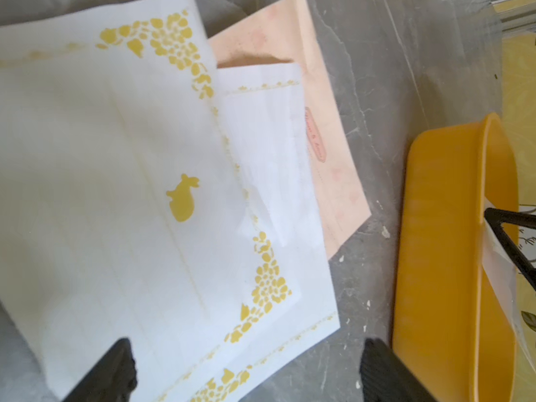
In the direction the gripper is pointing, how far off is the stationery paper located at 54,122 in cm?
Answer:
4 cm
to point at the stationery paper located at 54,122 how must the gripper move in left right and up down
Answer in cm.
Answer:
left 6 cm and up 5 cm
